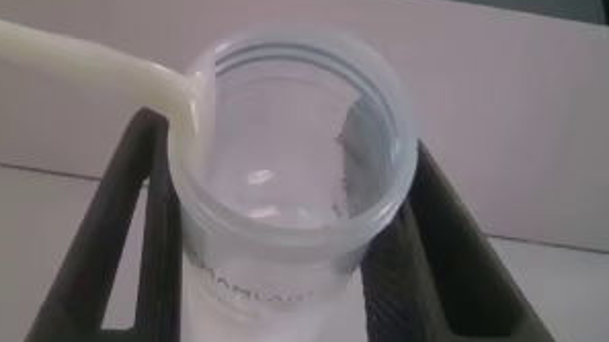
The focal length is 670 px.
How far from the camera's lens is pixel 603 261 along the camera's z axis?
132.4cm

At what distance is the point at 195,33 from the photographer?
109.4 cm

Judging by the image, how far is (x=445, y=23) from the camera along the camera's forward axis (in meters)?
1.150

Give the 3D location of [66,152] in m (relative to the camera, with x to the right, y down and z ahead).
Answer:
(-0.416, -0.032, 1.118)

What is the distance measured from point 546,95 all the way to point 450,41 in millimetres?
196

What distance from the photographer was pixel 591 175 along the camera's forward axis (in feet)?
4.115

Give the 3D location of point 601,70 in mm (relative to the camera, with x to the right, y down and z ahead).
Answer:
(499, -172, 1206)

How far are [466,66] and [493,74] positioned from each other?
0.160ft

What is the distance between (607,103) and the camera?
1.223 meters

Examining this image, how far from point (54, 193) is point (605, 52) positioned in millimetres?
971

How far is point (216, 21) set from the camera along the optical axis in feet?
3.590

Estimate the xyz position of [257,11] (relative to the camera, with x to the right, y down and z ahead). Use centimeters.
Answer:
(-8.1, -26.6, 110.1)

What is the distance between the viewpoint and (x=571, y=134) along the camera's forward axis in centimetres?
122.9

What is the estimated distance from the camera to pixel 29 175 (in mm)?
1109

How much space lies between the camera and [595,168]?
1.252m
